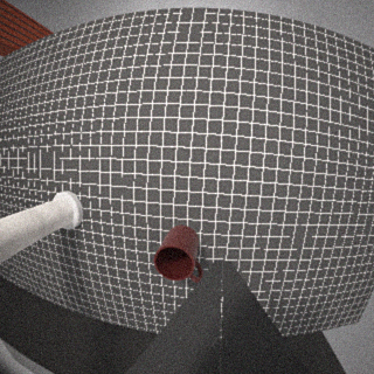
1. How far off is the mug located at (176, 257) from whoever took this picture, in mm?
The mug located at (176, 257) sits about 403 millimeters away.
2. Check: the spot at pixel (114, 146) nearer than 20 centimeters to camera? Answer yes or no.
no
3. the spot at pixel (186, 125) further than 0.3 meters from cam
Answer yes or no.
yes
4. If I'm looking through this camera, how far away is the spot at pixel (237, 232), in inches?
The spot at pixel (237, 232) sits about 15.8 inches away.
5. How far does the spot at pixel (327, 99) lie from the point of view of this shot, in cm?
It's roughly 33.5 centimeters from the lens.
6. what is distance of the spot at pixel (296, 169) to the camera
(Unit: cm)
Estimated at 36.7 centimeters.
